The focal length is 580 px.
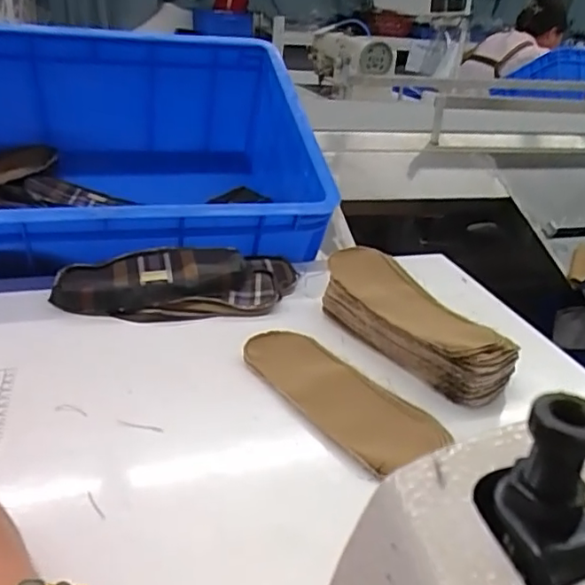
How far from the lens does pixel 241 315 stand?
566 millimetres

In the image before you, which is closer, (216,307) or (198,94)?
(216,307)

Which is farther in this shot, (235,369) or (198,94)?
(198,94)

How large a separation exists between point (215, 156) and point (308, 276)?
0.40m

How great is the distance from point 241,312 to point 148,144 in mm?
467

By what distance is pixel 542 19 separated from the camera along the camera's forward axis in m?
2.27

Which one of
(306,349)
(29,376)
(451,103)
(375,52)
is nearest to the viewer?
(29,376)

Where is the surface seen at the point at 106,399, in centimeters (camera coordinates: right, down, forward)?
(-14.4, 8.3, 45.0)

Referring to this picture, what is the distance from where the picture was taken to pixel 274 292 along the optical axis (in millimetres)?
594

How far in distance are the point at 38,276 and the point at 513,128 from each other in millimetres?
945

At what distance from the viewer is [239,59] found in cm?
84.0

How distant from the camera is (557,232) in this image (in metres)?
1.01

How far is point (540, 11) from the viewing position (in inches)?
90.49

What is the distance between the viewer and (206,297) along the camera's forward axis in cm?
56.3

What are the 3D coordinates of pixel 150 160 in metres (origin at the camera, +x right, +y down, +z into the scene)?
(-0.232, -0.215, 0.948)

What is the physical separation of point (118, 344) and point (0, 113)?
0.50m

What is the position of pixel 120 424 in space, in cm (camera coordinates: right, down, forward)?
(-12.5, 9.6, 42.2)

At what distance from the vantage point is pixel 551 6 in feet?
7.19

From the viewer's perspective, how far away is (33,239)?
58.8cm

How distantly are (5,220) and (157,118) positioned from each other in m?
0.39

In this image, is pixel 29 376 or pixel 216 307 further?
pixel 216 307

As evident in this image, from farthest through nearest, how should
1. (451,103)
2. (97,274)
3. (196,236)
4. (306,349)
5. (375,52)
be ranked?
(375,52) → (451,103) → (196,236) → (97,274) → (306,349)

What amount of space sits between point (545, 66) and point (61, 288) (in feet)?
5.27
